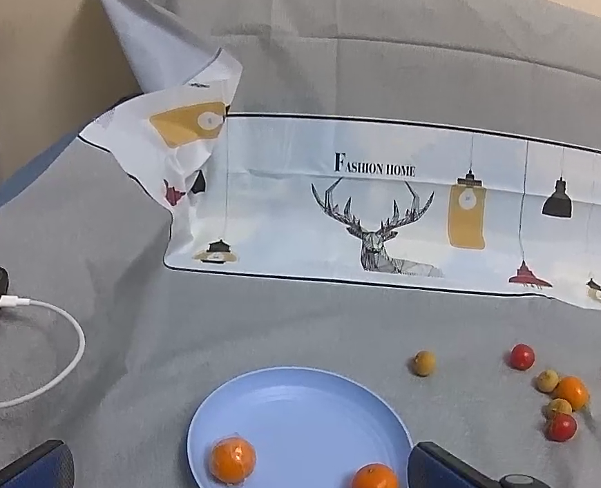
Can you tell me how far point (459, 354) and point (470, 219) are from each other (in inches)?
11.32

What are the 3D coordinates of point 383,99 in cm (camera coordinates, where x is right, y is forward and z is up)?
(12.7, 75.8, 22.1)

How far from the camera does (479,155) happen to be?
2.548 ft

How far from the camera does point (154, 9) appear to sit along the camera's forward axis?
0.701 meters

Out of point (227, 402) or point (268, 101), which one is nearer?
point (227, 402)

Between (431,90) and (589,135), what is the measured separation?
0.287 metres

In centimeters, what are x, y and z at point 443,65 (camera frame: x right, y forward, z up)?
(22.3, 74.2, 27.9)

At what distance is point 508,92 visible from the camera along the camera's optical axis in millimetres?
748

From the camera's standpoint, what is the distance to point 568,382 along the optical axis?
517 millimetres

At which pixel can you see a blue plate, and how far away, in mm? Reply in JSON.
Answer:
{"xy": [301, 413], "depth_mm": 468}

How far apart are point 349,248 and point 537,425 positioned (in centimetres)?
38.3

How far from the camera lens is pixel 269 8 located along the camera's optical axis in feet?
2.370

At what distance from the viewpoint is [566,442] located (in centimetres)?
46.5

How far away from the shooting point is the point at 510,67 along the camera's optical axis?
0.738 meters

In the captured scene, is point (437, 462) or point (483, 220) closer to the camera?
point (437, 462)

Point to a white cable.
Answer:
[21, 400]

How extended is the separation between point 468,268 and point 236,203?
370 millimetres

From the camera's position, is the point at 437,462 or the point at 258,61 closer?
the point at 437,462

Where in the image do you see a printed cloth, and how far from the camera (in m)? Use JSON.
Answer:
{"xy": [467, 219], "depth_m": 0.801}

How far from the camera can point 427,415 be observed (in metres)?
0.495
